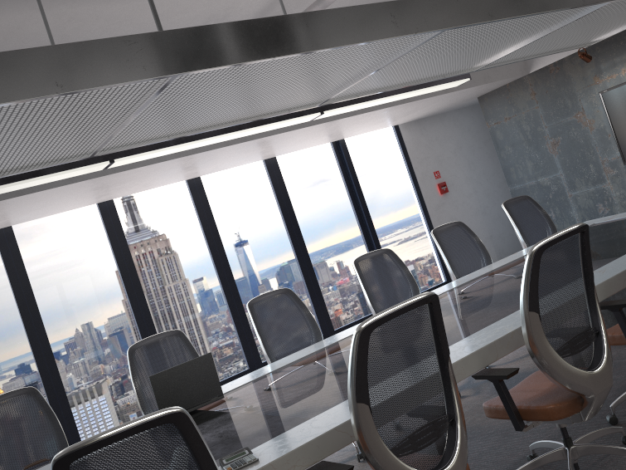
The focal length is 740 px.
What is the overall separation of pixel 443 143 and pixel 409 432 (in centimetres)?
900

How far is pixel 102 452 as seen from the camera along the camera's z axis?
2125 mm

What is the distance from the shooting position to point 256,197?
9553 millimetres

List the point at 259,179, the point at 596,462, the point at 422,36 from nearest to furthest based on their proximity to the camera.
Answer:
the point at 596,462, the point at 422,36, the point at 259,179

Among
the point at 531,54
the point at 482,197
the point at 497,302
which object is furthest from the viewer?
the point at 482,197

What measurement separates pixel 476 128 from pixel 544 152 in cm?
195

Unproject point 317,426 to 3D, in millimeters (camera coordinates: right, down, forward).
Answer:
(20, 764, 2982)

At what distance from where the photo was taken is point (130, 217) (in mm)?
8635

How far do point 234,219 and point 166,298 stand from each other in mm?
1347

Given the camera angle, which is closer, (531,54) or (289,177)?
(531,54)

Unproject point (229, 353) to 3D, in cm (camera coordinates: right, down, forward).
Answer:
(-101, 143, 899)

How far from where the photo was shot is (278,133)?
757 centimetres

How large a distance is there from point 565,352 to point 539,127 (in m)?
7.33

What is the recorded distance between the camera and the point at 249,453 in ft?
9.45

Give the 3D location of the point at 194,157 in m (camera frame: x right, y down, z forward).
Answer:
(-1.17, -0.76, 7.23)

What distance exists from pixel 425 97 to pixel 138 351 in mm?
5166

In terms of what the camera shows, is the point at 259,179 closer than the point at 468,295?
No

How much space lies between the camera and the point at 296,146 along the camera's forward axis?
9189 mm

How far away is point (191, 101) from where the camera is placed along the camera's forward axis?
3718 mm

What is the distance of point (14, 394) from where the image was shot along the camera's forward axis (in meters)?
4.45

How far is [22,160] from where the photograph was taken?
3780 mm

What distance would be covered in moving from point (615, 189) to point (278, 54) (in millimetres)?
7178

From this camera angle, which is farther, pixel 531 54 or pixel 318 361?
pixel 531 54
